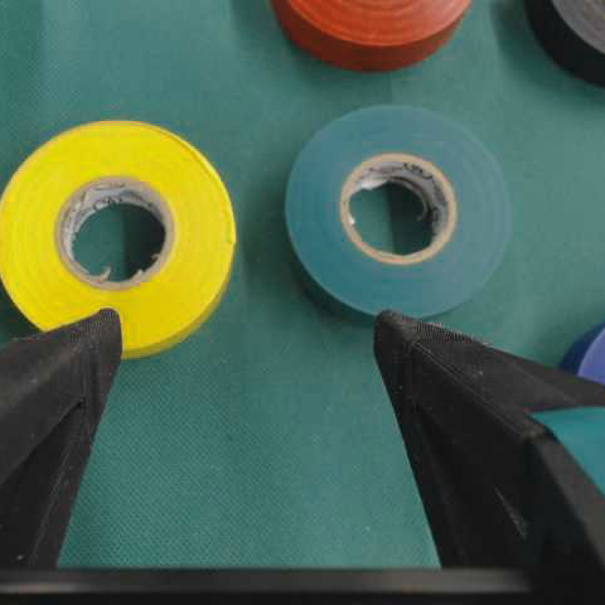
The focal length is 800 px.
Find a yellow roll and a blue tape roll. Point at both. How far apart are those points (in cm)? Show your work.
Yellow roll: pixel (98, 164), depth ~ 25.0 cm
Blue tape roll: pixel (410, 148), depth ~ 25.5 cm
Gap across the image ~ 9.8 cm
Depth gap = 25.5 - 25.0 = 0.5 cm
Straight-line distance = sqrt(gap across the image**2 + depth gap**2) = sqrt(9.8**2 + 0.5**2) = 9.8 cm
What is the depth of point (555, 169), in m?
0.273
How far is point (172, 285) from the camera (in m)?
0.241
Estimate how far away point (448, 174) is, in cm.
25.3
